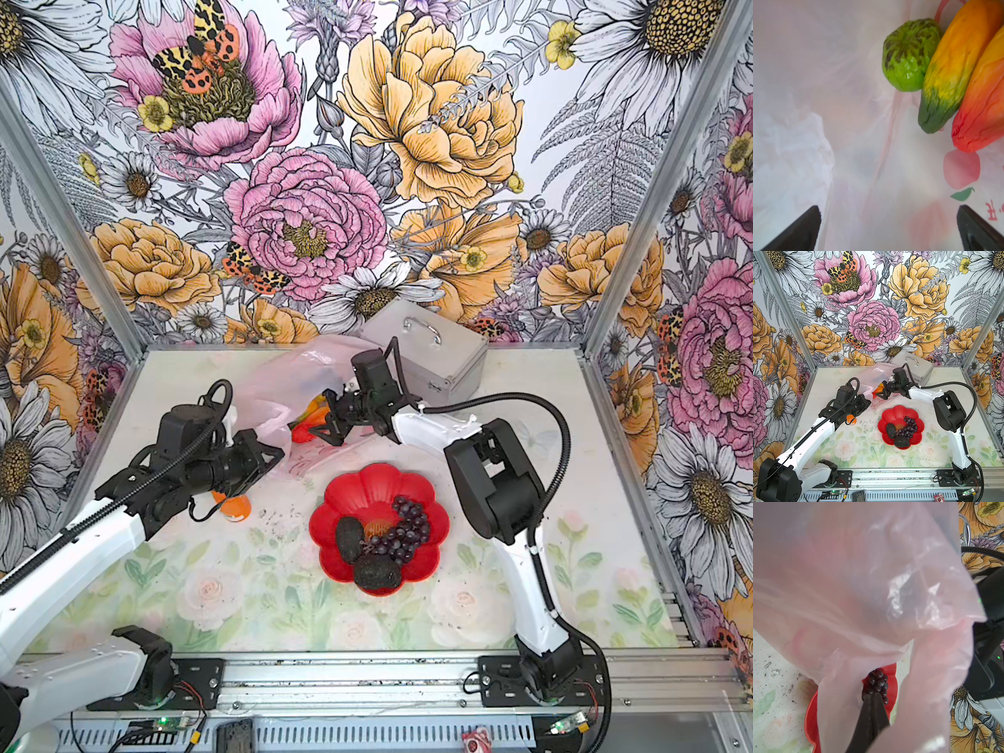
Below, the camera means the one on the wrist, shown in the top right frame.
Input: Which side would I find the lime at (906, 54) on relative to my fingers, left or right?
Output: Right.
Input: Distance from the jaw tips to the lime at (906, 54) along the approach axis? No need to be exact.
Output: 9 centimetres.
